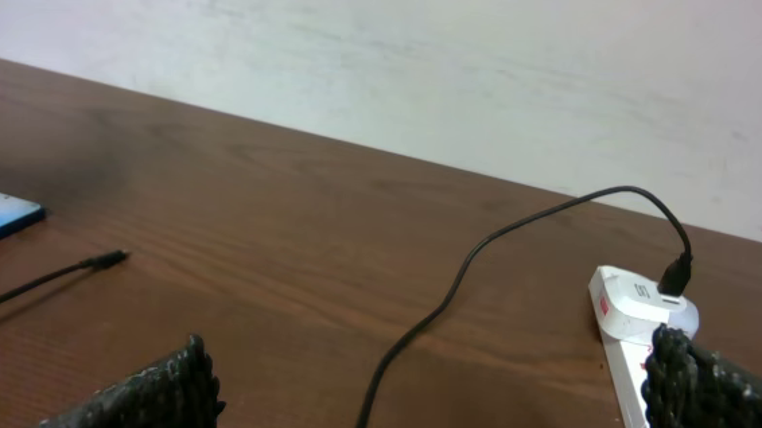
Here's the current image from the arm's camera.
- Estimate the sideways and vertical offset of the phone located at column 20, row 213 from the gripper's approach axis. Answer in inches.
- left: 13.3 in, down: 2.8 in
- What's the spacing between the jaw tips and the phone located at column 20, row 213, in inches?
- about 17.0 in
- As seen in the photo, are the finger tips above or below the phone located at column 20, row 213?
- below
